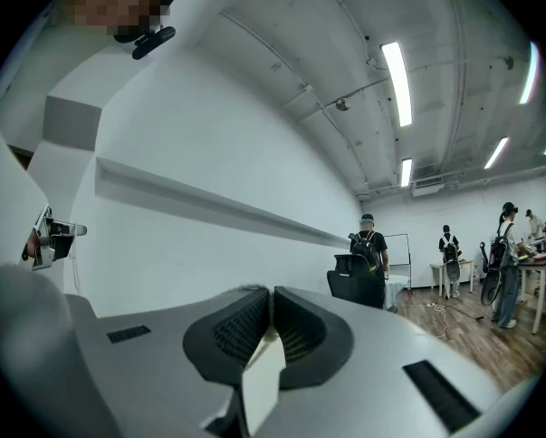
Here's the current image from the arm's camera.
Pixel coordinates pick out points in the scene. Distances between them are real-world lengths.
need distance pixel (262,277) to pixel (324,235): ~1315 millimeters.
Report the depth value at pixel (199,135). ~763 millimeters.
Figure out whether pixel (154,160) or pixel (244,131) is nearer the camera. Pixel (154,160).
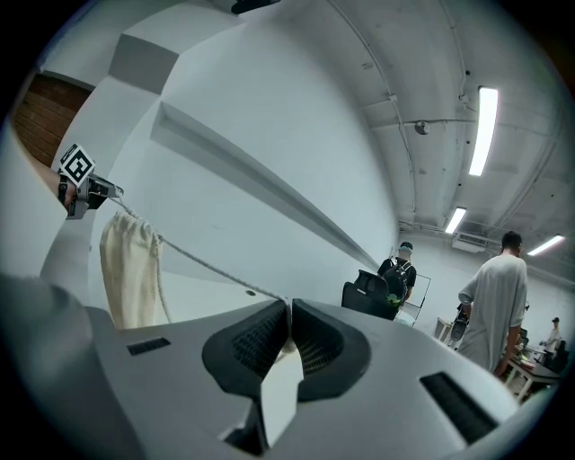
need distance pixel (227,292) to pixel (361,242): ~1851 millimeters.
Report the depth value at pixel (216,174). ~739 millimeters.
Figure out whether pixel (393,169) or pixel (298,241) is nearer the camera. Pixel (298,241).
